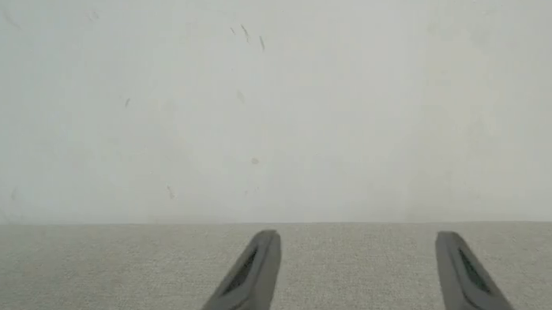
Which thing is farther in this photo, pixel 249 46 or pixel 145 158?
pixel 145 158

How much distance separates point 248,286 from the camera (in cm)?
8.7

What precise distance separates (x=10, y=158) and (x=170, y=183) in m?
0.224

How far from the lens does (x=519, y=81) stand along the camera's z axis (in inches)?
17.95

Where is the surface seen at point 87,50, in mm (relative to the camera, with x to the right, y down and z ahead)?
(-222, -123, 552)

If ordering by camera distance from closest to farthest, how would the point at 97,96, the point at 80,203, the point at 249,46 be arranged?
the point at 249,46, the point at 97,96, the point at 80,203

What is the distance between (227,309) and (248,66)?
18.13 inches

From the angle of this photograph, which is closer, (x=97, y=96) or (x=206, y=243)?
(x=206, y=243)

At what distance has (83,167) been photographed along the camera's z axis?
61.2 centimetres

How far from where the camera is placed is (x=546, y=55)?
0.440 m

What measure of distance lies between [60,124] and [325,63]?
36.2 centimetres

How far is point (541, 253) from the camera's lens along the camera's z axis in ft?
1.114

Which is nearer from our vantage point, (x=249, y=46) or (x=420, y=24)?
(x=420, y=24)

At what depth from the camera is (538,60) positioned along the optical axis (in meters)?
0.443

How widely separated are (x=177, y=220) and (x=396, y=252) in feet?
1.179

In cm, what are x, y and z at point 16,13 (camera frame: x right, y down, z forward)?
(-29.9, -16.3, 55.3)

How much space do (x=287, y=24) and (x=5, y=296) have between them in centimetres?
38.7

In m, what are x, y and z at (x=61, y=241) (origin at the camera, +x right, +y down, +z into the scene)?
(-0.226, 0.095, 0.458)

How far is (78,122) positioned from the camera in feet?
1.931

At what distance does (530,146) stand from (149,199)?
543mm

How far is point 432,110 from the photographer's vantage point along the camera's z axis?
1.606ft

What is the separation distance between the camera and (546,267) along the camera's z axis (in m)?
0.316

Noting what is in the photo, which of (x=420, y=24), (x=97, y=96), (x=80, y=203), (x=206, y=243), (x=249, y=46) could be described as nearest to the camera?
(x=206, y=243)
